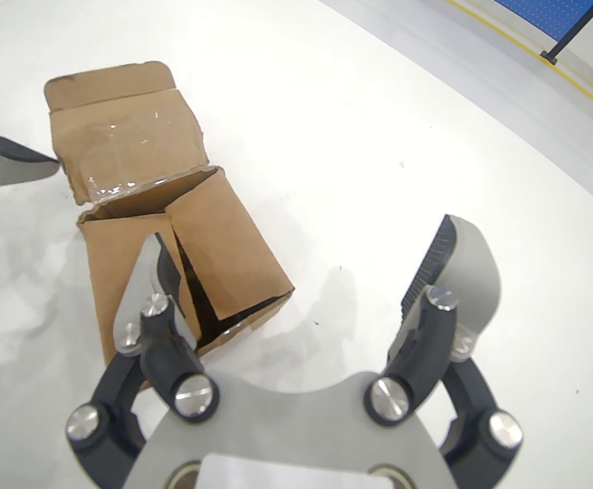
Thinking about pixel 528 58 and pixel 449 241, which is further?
pixel 528 58

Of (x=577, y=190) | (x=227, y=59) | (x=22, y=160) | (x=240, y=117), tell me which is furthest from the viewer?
(x=577, y=190)

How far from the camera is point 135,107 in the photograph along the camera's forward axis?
0.14 m

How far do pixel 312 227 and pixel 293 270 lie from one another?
0.04 metres

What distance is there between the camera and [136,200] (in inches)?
5.34

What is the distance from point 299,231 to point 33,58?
0.34 metres

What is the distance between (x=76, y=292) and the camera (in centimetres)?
17.3

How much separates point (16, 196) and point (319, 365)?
26.7 centimetres

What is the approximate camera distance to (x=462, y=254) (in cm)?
8.0

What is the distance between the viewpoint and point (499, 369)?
0.22m

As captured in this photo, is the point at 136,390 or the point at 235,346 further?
the point at 235,346

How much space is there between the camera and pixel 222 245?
0.13 metres

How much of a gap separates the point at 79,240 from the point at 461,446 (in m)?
0.24

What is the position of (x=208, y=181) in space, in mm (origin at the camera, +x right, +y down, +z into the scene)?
(-48, -35, 145)

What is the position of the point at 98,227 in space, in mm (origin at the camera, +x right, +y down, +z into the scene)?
(-97, -8, 124)

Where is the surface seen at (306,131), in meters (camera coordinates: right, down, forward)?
(0.014, -0.119, 0.267)

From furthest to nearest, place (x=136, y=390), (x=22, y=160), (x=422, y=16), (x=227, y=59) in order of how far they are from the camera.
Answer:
(x=422, y=16) → (x=227, y=59) → (x=22, y=160) → (x=136, y=390)

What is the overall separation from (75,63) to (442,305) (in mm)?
383

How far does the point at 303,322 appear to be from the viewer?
0.20 meters

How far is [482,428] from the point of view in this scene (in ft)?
0.23

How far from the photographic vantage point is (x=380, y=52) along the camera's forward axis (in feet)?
1.15

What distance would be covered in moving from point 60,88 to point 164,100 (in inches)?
2.29

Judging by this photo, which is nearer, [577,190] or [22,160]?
[22,160]
